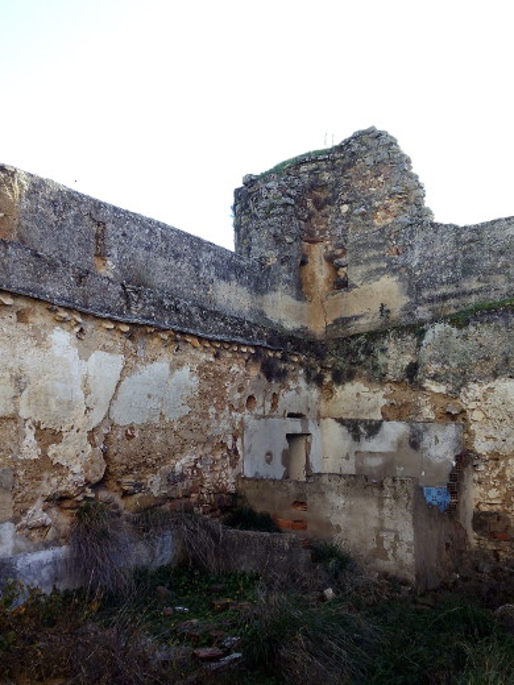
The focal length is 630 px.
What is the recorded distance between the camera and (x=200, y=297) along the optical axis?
9269 millimetres

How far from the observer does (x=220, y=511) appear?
25.4 feet

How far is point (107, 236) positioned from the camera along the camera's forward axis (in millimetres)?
8151

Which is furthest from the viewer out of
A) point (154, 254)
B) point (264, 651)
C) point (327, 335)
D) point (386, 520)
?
point (327, 335)

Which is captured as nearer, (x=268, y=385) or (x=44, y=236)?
(x=44, y=236)

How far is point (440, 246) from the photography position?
9623 millimetres

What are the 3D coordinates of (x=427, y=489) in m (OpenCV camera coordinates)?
(2.12, 1.83, 7.86)

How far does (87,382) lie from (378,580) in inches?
138

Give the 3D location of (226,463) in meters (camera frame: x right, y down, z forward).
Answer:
(-0.39, 1.52, 7.92)

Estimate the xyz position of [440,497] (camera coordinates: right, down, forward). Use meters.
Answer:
(2.27, 1.92, 7.81)

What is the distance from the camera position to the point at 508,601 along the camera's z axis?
650 cm

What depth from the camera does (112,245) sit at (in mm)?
8195

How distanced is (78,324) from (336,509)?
3375 mm

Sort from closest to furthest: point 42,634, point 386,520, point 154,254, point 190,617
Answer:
point 42,634 → point 190,617 → point 386,520 → point 154,254

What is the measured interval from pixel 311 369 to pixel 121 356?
3.74 m

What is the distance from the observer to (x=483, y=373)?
27.4 ft

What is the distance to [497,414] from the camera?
320 inches

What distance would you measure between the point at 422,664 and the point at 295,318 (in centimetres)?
678

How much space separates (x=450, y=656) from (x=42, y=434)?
12.6 ft

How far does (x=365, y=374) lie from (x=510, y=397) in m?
2.10

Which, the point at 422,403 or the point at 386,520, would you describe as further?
the point at 422,403

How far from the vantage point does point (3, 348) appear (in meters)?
5.45

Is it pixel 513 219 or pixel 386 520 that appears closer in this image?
pixel 386 520
